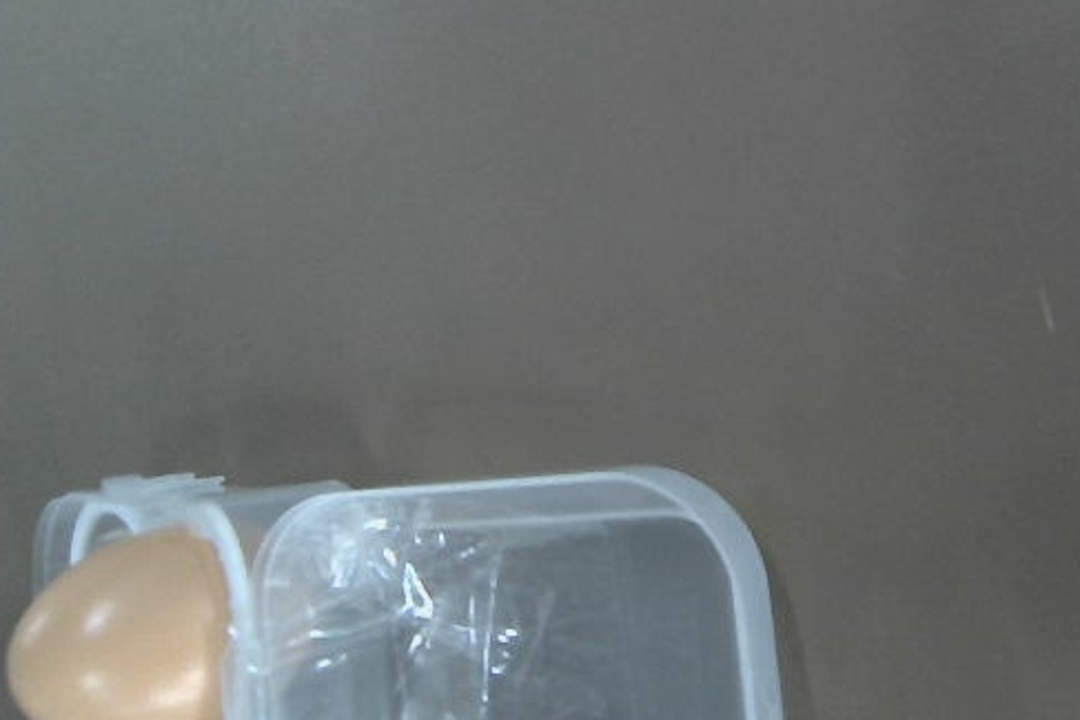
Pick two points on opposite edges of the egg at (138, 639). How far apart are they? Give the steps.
Real size ≈ 4.5 cm
Opposite edges: (12, 639), (225, 639)
Apparent size = 225 − 12 = 213 px
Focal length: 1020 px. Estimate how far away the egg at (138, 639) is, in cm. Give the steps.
Distance from the camera = focal length × real size ÷ apparent size = 1020 × 4.5 ÷ 213 = 21.5 cm
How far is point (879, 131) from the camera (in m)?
0.17
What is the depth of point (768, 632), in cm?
18.3
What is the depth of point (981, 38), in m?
0.16
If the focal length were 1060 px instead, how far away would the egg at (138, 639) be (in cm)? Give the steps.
Distance from the camera = focal length × real size ÷ apparent size = 1060 × 4.5 ÷ 213 = 22.4 cm
